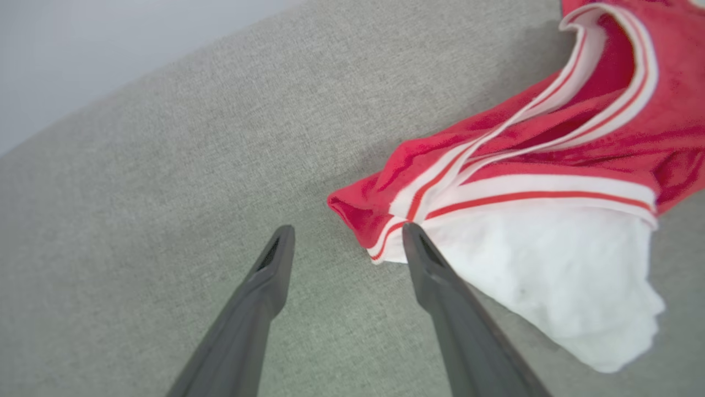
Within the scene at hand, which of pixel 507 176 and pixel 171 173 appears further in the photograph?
pixel 171 173

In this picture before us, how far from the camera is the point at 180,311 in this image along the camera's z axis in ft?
0.55

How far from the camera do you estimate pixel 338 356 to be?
0.501 ft

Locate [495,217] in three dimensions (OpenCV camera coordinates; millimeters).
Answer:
(80, 14, 149)

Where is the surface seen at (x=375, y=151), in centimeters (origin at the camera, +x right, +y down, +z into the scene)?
(1.6, -2.6, 17.4)

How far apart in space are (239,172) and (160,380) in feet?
0.45

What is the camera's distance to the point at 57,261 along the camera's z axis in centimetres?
18.7

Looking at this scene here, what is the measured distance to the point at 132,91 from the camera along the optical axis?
21.1 cm

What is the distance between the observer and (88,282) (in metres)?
0.18

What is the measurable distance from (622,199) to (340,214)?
153 mm

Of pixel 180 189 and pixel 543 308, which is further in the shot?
pixel 180 189

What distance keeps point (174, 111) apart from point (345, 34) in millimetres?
140

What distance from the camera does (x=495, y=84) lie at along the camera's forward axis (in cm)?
17.7

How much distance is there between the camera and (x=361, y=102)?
183 millimetres

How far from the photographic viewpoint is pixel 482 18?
191mm

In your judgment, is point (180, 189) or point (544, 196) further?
point (180, 189)

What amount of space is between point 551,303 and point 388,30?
203mm

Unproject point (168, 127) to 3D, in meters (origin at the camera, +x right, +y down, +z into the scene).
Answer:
(-0.135, -0.047, 0.198)

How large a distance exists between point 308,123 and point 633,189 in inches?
7.49

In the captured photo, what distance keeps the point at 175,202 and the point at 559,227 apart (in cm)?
23.7

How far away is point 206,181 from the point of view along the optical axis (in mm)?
183
